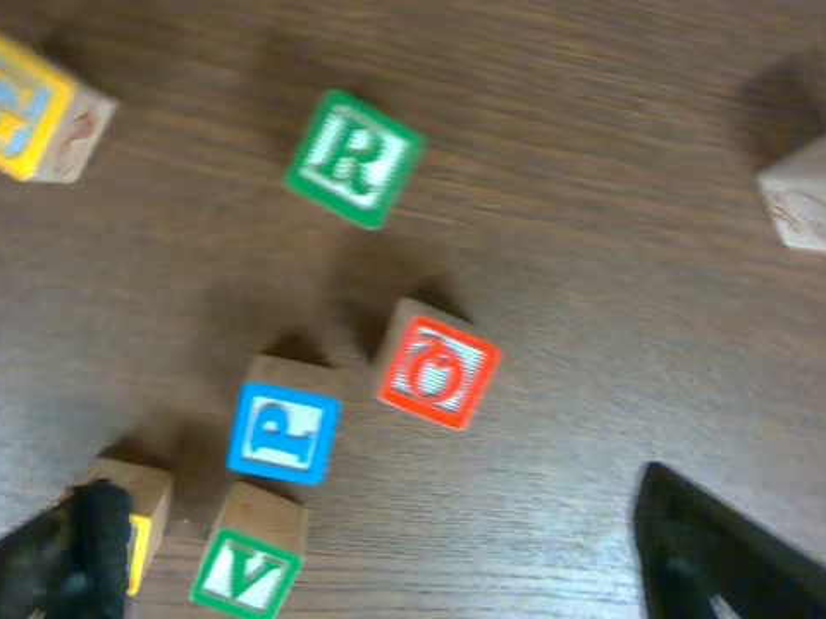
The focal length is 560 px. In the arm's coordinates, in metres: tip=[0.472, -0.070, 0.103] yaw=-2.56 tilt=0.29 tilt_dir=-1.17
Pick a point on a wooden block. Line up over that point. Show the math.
Wooden block: pixel (437, 361)
Where the gripper would land: (344, 351)
Gap right in the image ≈ 0.029 m
Gap up in the image ≈ 0.004 m
Image right, in the arm's axes = (cos(yaw), sin(yaw)) = (cos(-2.56), sin(-2.56)) = (-0.836, -0.549)
Image up, in the arm's axes = (-sin(yaw), cos(yaw)) = (0.549, -0.836)
Move = gap right × image right + gap up × image up = 0.029 × (-0.836, -0.549) + 0.004 × (0.549, -0.836) = (-0.022, -0.019) m
New position = tip + move = (0.472, -0.070) + (-0.022, -0.019) = (0.450, -0.089) m
Length of the move = √((-0.022)² + (-0.019)²) = 0.029 m
Lined up already (within 0.02 m)? 0.029 ≥ 0.02, so no
